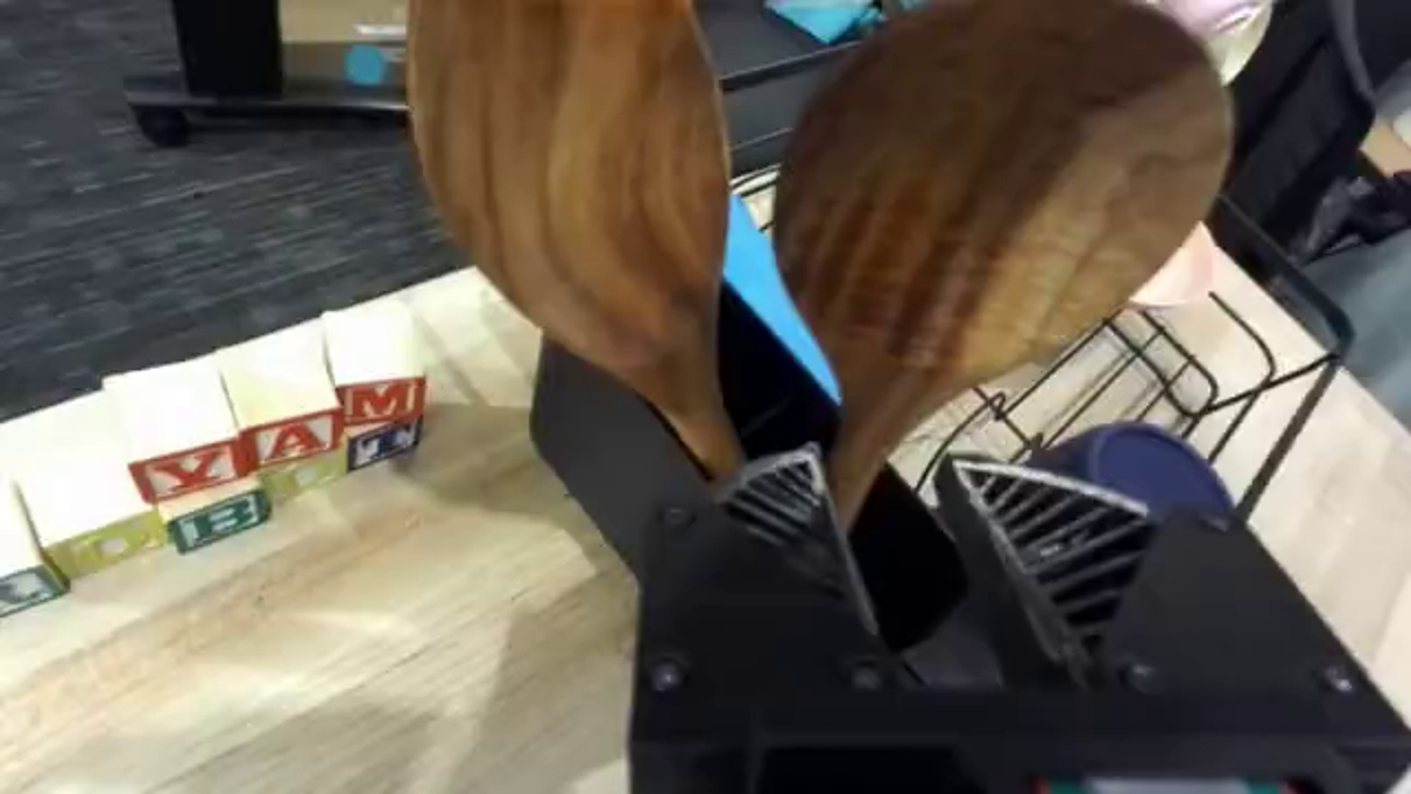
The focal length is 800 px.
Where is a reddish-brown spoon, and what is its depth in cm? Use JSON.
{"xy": [561, 87], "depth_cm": 14.9}
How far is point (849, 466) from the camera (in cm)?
17.8
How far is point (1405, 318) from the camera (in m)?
1.150
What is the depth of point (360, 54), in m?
1.483
